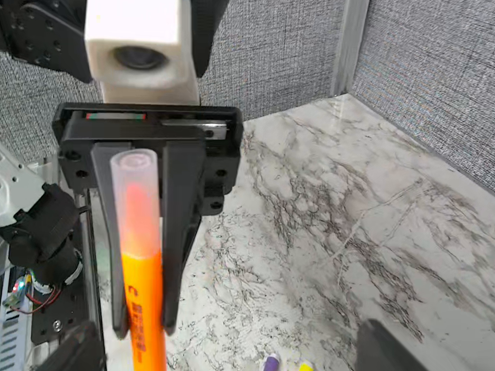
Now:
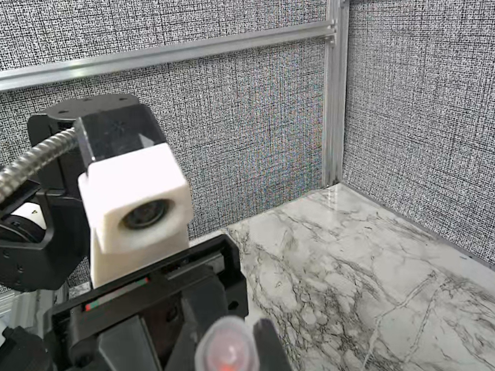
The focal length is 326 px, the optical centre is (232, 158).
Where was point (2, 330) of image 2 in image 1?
[41, 184]
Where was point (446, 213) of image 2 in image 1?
[445, 129]
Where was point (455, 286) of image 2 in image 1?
[438, 192]
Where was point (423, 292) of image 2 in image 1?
[407, 195]
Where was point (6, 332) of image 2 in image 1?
[44, 187]
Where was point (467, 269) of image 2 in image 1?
[451, 180]
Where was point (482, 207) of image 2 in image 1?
[481, 126]
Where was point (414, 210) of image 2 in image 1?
[415, 124]
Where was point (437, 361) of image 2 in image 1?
[407, 247]
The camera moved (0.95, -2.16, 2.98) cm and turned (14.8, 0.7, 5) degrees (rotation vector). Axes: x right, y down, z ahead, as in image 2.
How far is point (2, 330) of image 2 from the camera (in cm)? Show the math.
Same point in image 1: (41, 184)
Lens distortion: small, but non-square pixels can throw off triangulation
Depth ≈ 36.7 cm
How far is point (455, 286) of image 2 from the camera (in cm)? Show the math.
Same point in image 1: (438, 192)
Lens distortion: small, but non-square pixels can throw off triangulation
Depth ≈ 55.9 cm
